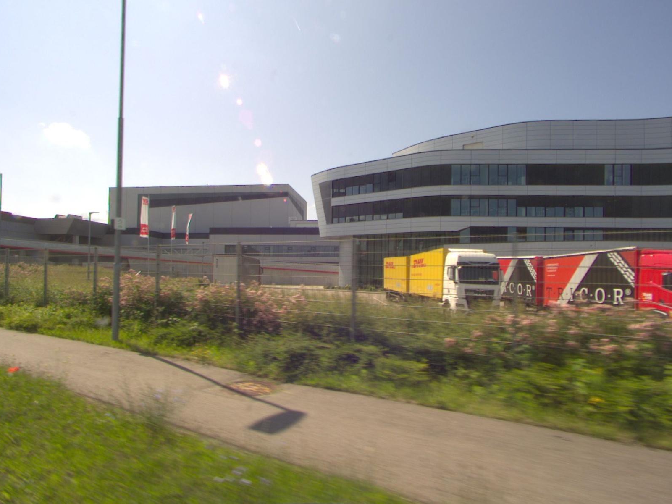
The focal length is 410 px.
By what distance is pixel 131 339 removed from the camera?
8116mm

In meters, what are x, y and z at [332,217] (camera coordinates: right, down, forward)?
(-0.67, -5.37, 66.82)

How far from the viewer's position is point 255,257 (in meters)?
7.79

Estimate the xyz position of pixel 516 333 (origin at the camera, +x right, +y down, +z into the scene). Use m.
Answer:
(2.43, 1.06, 5.71)

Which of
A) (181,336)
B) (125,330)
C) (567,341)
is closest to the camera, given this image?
(567,341)

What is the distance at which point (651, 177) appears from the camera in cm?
5596

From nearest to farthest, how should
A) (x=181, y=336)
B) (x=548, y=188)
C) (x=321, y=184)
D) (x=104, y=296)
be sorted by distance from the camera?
(x=181, y=336) < (x=104, y=296) < (x=548, y=188) < (x=321, y=184)

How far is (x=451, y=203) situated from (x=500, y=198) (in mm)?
6479

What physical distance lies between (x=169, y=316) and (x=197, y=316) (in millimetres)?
848

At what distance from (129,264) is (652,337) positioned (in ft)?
32.7

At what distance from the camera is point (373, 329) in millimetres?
6890

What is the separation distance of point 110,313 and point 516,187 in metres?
55.6

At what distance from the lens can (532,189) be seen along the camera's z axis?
5617 cm

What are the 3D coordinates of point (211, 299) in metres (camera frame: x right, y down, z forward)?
(-2.63, 0.95, 8.50)

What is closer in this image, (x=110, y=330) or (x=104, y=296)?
(x=110, y=330)

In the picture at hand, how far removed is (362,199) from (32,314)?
5528 centimetres

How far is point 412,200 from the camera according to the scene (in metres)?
58.6

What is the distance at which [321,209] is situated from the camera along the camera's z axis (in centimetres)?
6876

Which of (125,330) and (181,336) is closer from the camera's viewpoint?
(181,336)

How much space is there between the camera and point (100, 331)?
8.93 m

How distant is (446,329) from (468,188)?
52.8m

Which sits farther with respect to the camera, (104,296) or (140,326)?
(104,296)

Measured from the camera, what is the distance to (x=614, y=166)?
56.4 m
